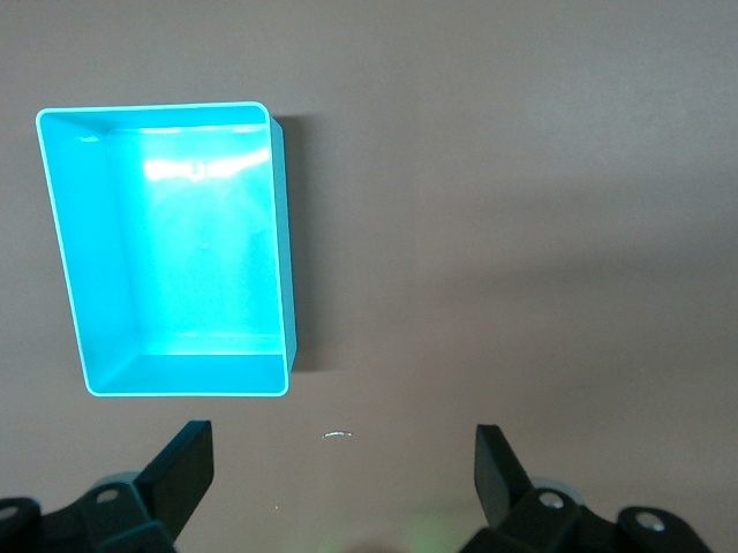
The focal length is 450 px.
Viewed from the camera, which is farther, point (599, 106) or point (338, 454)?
point (338, 454)

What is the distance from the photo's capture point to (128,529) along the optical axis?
0.09 metres

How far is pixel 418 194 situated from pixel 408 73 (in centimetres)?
14.1

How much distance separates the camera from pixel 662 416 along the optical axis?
622 mm

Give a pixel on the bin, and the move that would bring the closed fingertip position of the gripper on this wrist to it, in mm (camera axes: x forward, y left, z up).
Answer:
[174,247], offset (418, 249, 107)

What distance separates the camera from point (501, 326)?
0.60m

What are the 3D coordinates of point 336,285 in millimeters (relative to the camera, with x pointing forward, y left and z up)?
(588, 48, -5)

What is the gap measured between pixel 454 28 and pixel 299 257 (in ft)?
1.08

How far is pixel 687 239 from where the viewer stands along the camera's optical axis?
56.3 cm

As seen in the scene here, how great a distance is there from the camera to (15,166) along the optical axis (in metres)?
0.56

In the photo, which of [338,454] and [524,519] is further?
[338,454]

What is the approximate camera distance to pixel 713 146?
535 mm

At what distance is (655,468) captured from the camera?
2.105 ft

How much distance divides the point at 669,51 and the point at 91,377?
2.545ft

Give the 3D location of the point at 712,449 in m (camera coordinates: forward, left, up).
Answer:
(0.632, -0.484, -0.241)

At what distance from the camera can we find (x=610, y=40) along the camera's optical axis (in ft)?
1.68

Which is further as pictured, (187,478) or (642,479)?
(642,479)

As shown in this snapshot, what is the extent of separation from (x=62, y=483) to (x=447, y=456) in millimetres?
584
